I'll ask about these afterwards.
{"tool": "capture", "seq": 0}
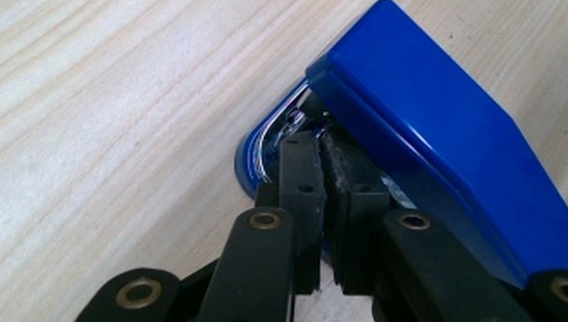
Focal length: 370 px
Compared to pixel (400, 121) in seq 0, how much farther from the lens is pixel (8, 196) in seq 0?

3.8 cm

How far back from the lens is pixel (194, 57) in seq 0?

13.5 cm

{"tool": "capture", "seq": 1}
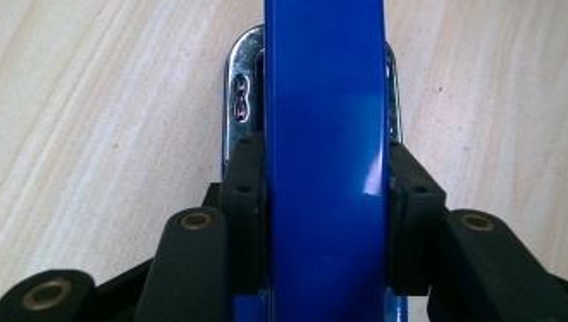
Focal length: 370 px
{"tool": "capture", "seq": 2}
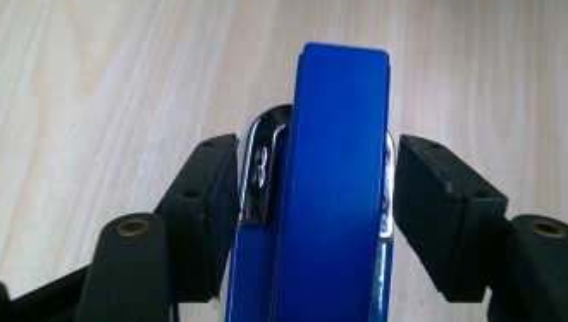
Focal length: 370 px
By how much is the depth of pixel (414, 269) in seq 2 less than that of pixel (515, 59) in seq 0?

2.7 cm

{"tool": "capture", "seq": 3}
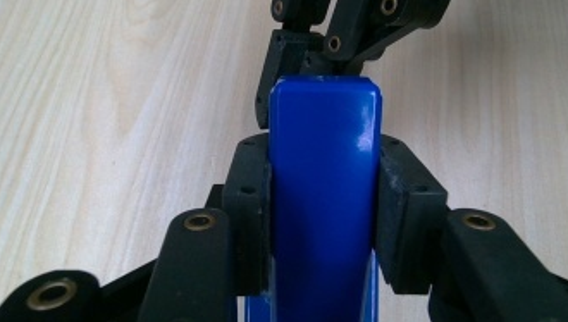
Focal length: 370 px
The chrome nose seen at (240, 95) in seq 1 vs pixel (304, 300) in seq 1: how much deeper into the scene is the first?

3.6 cm

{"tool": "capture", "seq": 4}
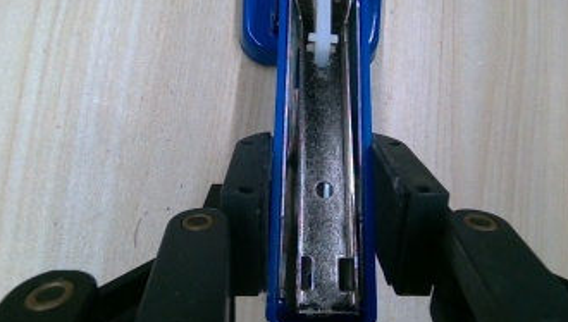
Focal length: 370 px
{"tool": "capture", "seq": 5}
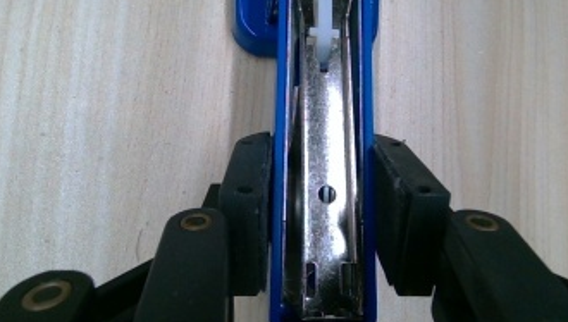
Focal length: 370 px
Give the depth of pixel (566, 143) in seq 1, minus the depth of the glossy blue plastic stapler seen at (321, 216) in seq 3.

5.2 cm

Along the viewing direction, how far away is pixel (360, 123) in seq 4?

9.1 cm

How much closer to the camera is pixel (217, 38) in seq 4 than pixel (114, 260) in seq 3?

3.5 cm

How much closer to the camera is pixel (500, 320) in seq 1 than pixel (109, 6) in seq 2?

12.9 cm

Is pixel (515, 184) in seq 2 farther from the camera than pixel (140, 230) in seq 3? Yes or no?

No

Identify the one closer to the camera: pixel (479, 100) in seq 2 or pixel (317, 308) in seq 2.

Pixel (317, 308) in seq 2

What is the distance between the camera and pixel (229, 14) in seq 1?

14.0 cm

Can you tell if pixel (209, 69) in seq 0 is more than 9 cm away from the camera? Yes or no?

Yes

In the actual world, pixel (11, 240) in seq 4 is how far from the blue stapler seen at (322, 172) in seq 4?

10.4 cm

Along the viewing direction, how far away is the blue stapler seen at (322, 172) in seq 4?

8.9 cm

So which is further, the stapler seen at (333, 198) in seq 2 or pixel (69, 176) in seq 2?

Pixel (69, 176) in seq 2

